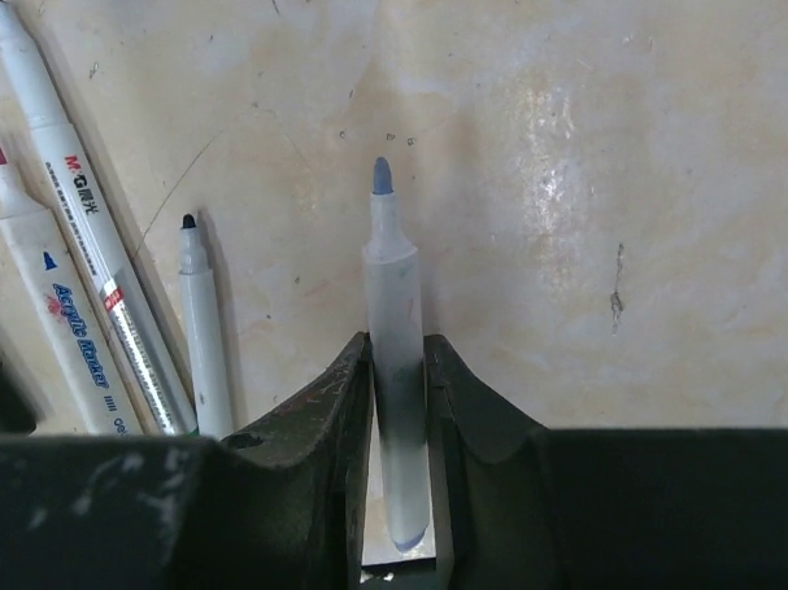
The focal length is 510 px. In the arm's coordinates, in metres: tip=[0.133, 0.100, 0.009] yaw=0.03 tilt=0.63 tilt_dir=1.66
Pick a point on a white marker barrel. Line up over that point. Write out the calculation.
White marker barrel: at (81, 195)
Where the gripper would land: (402, 351)
Error right in the picture ≈ -0.085 m
Error up in the picture ≈ 0.046 m
Picture right, in the arm's axes = (cos(yaw), sin(yaw)) = (cos(0.03), sin(0.03)) = (1.000, 0.030)
Picture up, in the arm's axes = (-sin(yaw), cos(yaw)) = (-0.030, 1.000)
Move = error right * picture right + error up * picture up = -0.085 * (1.000, 0.030) + 0.046 * (-0.030, 1.000) = (-0.086, 0.043) m
Goal = tip + move = (0.133, 0.100) + (-0.086, 0.043) = (0.047, 0.143) m
Length of the move = sqrt((-0.086)^2 + 0.043^2) = 0.096 m
Lined up to begin with (within 0.02 m)? 0.096 >= 0.02, so no
